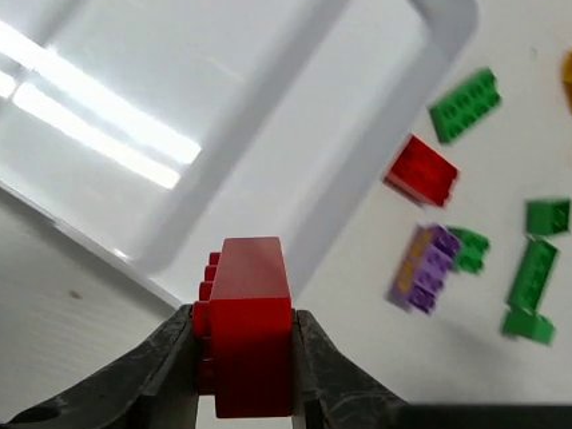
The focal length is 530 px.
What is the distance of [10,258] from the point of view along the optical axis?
0.259 meters

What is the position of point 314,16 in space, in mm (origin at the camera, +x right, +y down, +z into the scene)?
(17, -121, 335)

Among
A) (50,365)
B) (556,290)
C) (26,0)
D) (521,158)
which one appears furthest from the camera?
(556,290)

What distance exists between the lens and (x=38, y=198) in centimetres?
26.0

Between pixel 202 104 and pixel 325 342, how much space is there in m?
0.219

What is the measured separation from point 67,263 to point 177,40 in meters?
0.134

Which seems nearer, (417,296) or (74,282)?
(74,282)

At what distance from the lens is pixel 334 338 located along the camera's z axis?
14.85 inches

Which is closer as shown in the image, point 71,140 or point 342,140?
point 71,140

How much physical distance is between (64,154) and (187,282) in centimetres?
10.0

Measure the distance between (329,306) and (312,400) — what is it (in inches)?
11.59

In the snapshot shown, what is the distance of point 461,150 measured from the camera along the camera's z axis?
0.425 metres

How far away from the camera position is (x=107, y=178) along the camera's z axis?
0.278 m

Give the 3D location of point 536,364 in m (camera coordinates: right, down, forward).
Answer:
(0.251, 0.150, 0.521)

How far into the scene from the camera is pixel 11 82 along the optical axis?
250mm

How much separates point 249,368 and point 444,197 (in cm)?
30.3

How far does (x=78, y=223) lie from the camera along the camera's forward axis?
272 mm

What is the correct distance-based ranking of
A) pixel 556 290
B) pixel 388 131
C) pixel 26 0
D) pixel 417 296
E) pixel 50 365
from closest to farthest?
1. pixel 26 0
2. pixel 50 365
3. pixel 388 131
4. pixel 417 296
5. pixel 556 290

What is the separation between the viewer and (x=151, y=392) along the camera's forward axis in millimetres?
82

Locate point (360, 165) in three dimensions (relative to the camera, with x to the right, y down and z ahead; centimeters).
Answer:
(4.8, -3.2, 34.9)

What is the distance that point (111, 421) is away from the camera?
6.6 cm

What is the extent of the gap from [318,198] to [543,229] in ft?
0.771

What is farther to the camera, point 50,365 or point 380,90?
point 380,90
